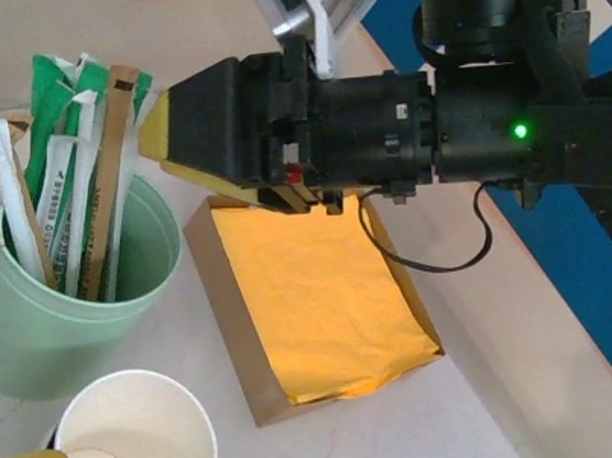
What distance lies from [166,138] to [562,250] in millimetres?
498

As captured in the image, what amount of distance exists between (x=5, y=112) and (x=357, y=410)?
435mm

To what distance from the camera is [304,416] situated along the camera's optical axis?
1.779ft

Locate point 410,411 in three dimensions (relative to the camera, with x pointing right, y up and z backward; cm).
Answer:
(11.0, -19.2, -61.4)

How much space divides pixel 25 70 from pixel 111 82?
0.887 feet

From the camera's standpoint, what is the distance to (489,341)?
73.0cm

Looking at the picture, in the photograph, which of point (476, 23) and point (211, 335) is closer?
point (476, 23)

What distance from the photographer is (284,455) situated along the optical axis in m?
0.511

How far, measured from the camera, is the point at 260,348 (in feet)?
1.629

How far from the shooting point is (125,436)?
390 mm

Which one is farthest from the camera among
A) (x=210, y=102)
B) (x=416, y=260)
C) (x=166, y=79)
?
(x=416, y=260)

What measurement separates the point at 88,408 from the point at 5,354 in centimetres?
8.1

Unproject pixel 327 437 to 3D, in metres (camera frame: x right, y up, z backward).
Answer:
(0.020, -0.193, -0.543)

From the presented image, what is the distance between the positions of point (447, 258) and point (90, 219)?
480 millimetres

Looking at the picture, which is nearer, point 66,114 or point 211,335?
point 66,114

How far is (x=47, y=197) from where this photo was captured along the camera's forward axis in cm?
35.1

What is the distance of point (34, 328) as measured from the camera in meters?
0.351

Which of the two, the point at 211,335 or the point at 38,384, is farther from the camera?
the point at 211,335

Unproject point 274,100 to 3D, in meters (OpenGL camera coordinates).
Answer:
(-0.014, 0.057, -0.273)

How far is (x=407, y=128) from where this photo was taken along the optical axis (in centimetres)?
27.8

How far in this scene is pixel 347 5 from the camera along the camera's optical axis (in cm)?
72.7

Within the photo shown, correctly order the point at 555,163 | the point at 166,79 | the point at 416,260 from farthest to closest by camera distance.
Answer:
the point at 416,260, the point at 166,79, the point at 555,163

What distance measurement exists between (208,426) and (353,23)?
21.76 inches
